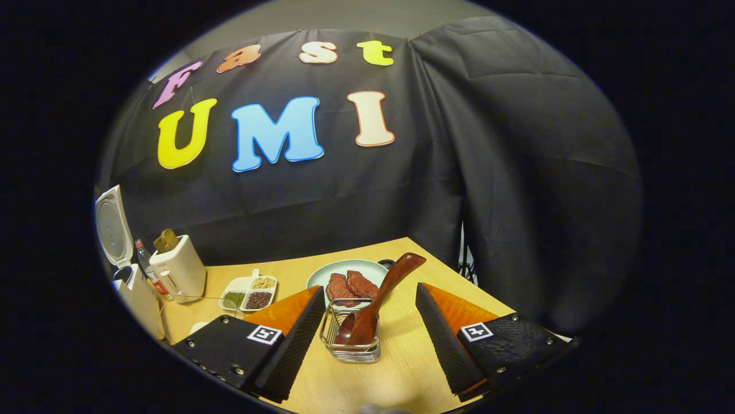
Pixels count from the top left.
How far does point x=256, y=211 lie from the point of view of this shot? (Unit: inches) 22.2
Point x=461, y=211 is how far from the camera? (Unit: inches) 27.8
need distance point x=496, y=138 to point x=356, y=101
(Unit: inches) 22.1
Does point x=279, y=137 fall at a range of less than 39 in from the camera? yep
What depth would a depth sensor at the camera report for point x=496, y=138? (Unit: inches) 20.5
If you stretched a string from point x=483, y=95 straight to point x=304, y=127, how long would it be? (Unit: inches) 28.5
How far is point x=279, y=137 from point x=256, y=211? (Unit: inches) 12.1
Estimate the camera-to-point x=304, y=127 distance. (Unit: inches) 22.4
